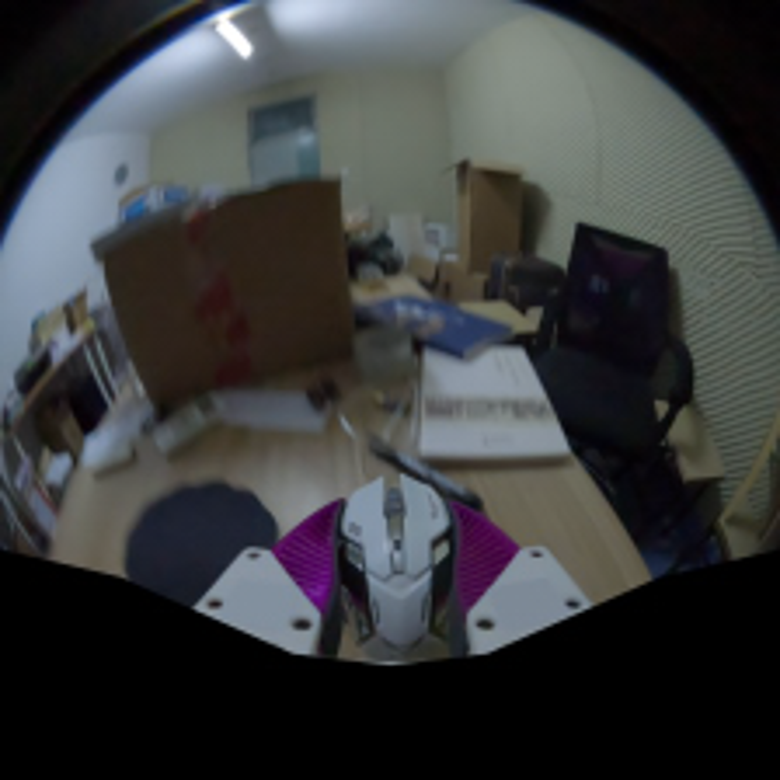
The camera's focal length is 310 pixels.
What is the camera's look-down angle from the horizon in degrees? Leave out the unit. 35
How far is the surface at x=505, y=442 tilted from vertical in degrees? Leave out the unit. 87
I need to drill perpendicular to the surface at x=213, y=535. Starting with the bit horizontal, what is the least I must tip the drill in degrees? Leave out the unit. 90
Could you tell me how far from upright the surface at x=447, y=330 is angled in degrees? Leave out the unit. 85
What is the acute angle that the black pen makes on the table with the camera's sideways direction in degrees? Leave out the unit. 41
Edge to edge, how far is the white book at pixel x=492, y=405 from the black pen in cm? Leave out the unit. 1.0
